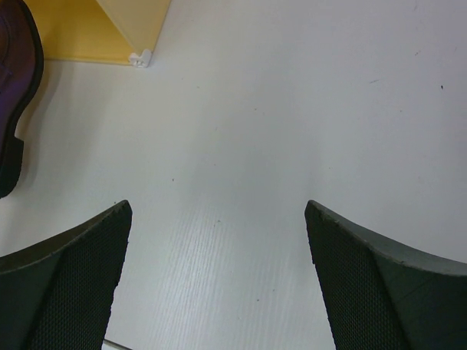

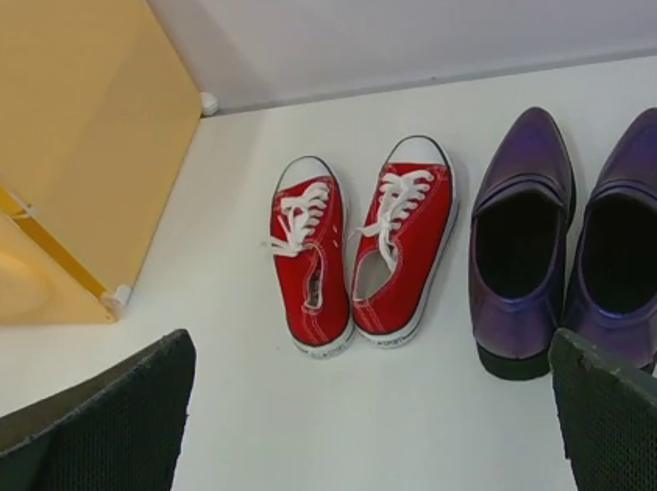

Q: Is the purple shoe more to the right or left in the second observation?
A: right
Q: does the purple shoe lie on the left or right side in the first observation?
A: left
